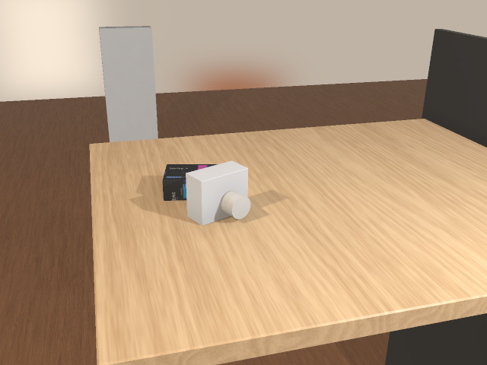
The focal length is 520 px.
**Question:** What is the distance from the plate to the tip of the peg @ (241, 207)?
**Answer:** 1.2 inches

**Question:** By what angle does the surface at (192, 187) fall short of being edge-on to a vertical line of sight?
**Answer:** 0°

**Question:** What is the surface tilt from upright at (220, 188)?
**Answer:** 0°

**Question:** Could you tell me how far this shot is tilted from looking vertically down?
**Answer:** 67°

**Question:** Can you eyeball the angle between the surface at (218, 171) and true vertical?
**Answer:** 90°

